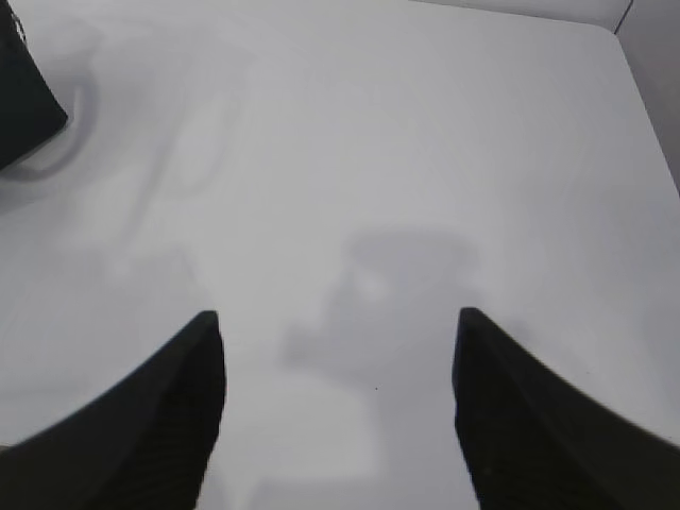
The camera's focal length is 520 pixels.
Query: For this image, determine the depth of the bag at (22, 101).
a. 59.3 centimetres
b. 116.9 centimetres
c. 42.2 centimetres
d. 83.2 centimetres
Result: c. 42.2 centimetres
Query: To center the gripper on the bag at (22, 101), go left or right?
a. left
b. right
Result: a. left
